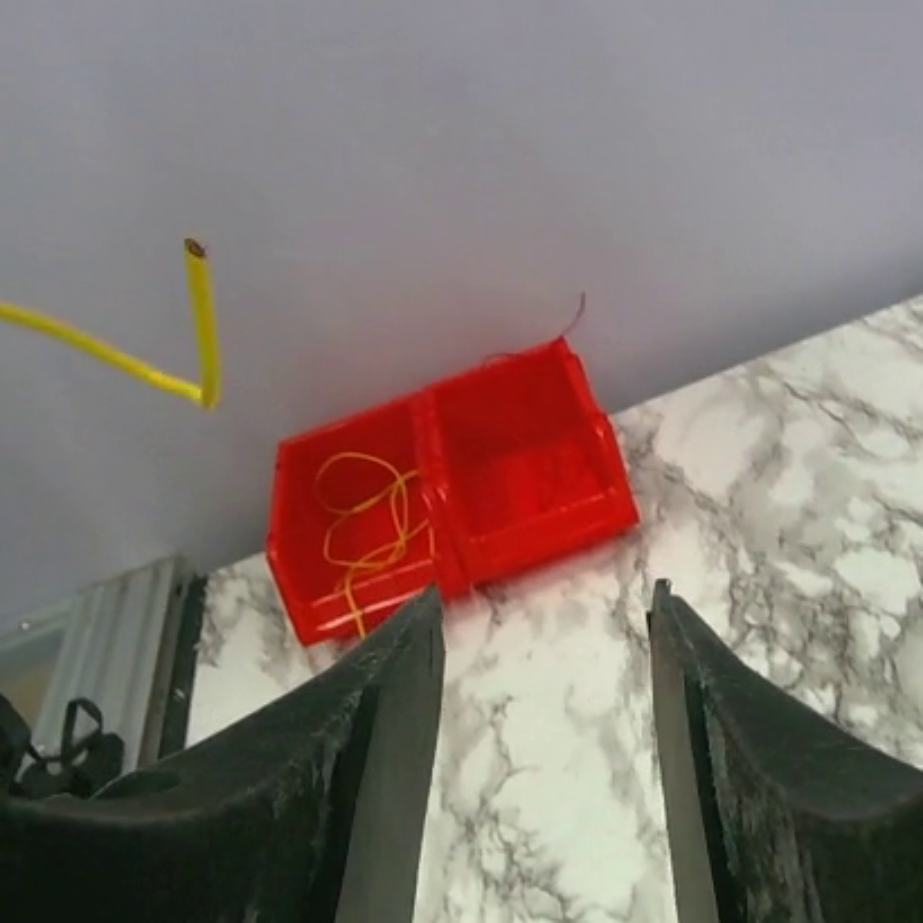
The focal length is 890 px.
Q: Width of the red plastic two-compartment bin at 503,453 please.
A: Probably around 244 mm.
Q: I'd like the distance from the camera to the red plastic two-compartment bin at 503,453.
A: Approximately 726 mm.
